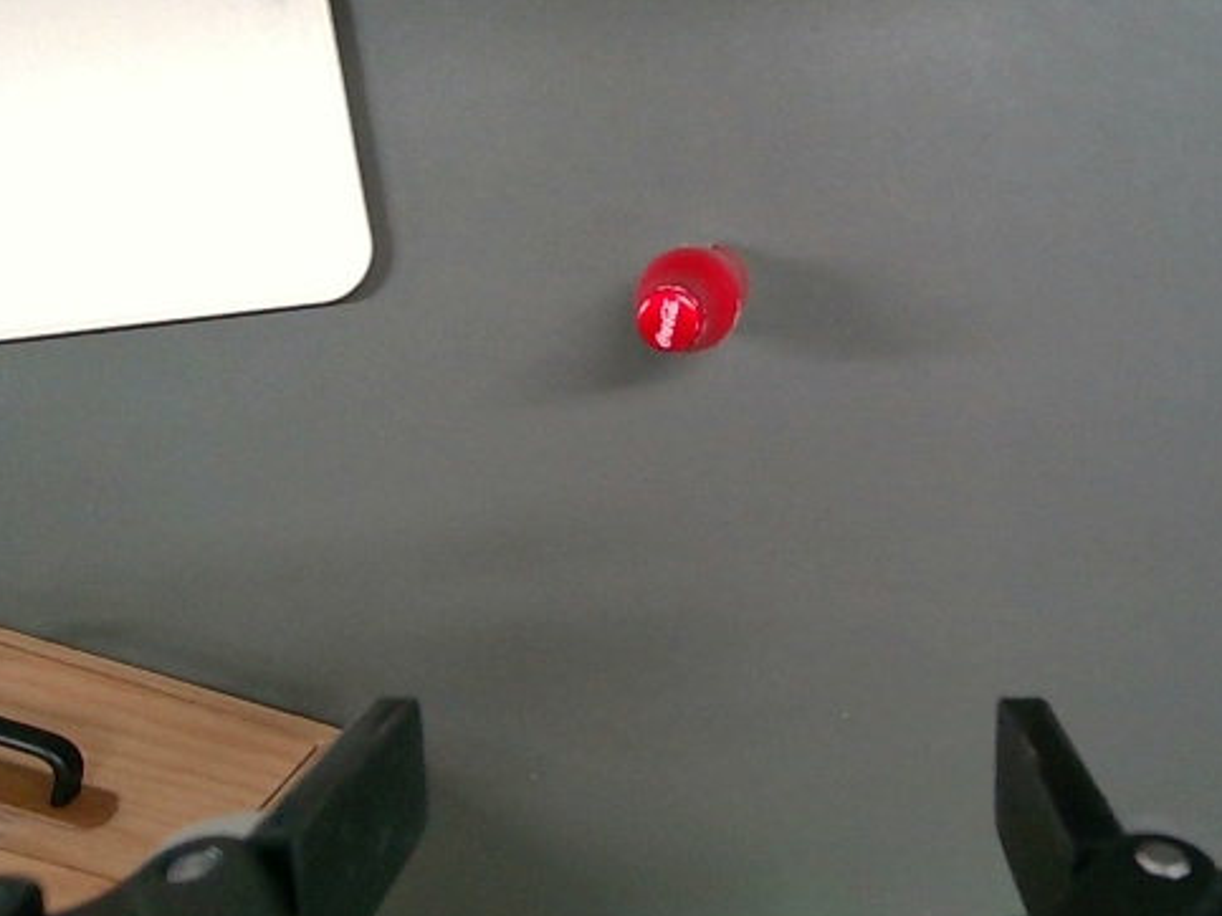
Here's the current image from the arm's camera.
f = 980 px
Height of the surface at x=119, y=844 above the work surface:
0.139 m.
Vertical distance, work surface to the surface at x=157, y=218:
0.000 m.
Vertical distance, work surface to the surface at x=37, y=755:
0.118 m.
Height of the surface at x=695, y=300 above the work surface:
0.173 m.
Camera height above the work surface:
0.593 m.
